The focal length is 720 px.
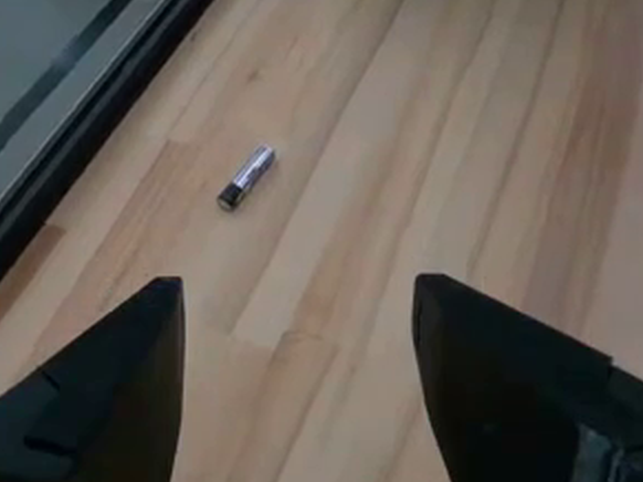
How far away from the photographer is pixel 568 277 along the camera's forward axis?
32.9 cm

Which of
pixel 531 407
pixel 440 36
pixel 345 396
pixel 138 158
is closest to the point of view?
pixel 531 407

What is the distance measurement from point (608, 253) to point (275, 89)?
0.202m

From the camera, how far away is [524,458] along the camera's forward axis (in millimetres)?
78

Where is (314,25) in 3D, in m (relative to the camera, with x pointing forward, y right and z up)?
(0.458, -0.005, 0.140)

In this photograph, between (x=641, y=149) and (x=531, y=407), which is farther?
(x=641, y=149)

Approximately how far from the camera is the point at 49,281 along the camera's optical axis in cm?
36.0

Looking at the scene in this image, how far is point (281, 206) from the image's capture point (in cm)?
37.2

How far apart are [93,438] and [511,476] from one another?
0.045m

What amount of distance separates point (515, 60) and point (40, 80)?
1630 mm

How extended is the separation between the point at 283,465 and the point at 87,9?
1930 millimetres

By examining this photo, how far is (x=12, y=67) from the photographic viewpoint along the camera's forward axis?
1.823 metres

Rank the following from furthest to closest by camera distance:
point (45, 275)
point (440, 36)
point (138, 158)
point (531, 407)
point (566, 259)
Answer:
1. point (440, 36)
2. point (138, 158)
3. point (45, 275)
4. point (566, 259)
5. point (531, 407)

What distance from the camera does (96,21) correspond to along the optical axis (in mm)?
1900

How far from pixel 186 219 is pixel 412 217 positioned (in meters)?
0.116

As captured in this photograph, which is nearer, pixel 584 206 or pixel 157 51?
pixel 584 206

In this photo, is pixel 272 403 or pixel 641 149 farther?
pixel 641 149

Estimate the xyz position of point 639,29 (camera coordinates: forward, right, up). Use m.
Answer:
(0.416, 0.176, 0.119)

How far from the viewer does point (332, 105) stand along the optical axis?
0.412m

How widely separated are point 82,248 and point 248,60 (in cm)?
16.2

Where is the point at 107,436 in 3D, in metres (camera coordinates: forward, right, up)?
(0.065, -0.020, -0.018)

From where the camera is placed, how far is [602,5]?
433mm

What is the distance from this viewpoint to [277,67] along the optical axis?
43.7cm
